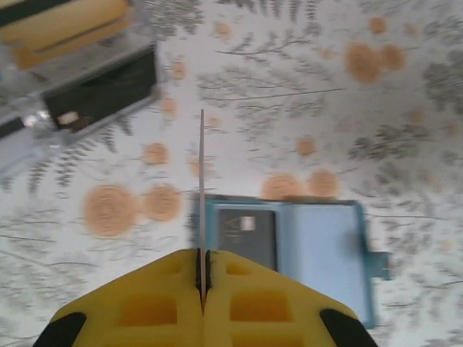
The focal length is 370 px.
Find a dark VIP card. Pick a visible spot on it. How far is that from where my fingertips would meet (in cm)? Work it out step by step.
Where the fingertips would meet: at (202, 269), depth ≈ 9.4 cm
Dark VIP card: at (246, 230), depth ≈ 29.8 cm
Forward = object depth − fingertip depth = 29.8 − 9.4 = 20.4 cm
Right of the fingertips ≈ 3.9 cm
Down from the fingertips ≈ 4.4 cm
Total distance = √(forward² + right² + down²) = √(20.4² + 3.9² + 4.4²) = 21.2 cm
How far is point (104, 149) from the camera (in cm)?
29.4
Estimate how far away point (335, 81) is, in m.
0.370
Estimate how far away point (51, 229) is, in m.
0.269
